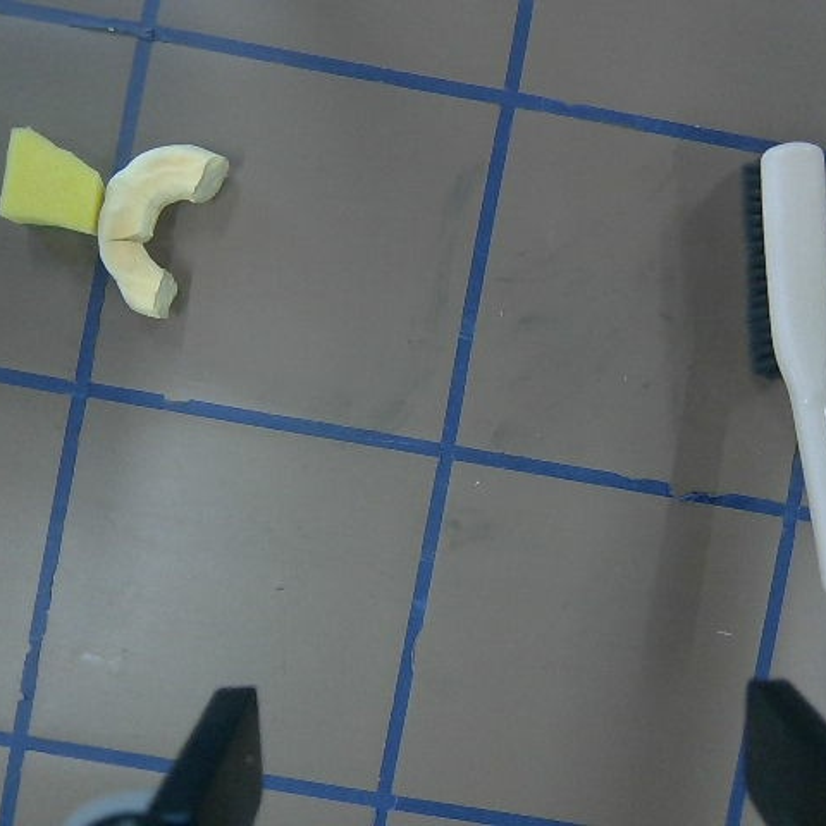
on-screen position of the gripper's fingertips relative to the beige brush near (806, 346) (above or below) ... below
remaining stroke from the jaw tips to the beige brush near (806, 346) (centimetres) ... 33.9
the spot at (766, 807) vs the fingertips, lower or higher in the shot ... lower
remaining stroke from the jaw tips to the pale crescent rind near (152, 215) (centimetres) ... 36.6
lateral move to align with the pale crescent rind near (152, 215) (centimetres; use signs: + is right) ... -19.7
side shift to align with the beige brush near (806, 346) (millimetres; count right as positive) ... 214
